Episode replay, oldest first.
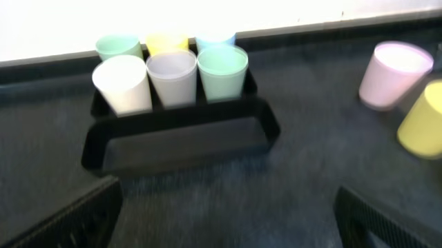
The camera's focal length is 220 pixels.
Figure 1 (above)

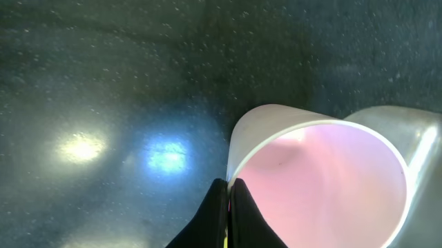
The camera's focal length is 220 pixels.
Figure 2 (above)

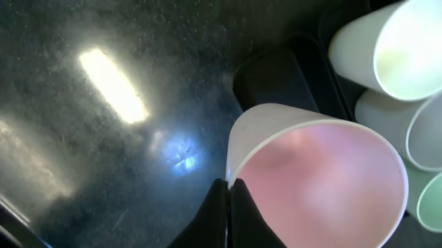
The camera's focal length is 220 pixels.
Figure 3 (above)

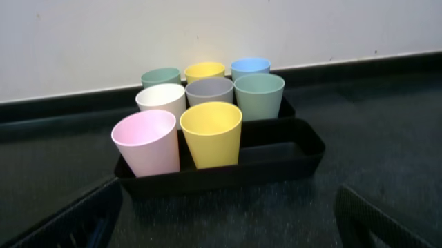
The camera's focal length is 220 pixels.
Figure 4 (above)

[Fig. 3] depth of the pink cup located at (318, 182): 12.6 cm
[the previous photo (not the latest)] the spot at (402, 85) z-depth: 18.5 cm
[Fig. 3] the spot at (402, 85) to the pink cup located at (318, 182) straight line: 13.1 cm
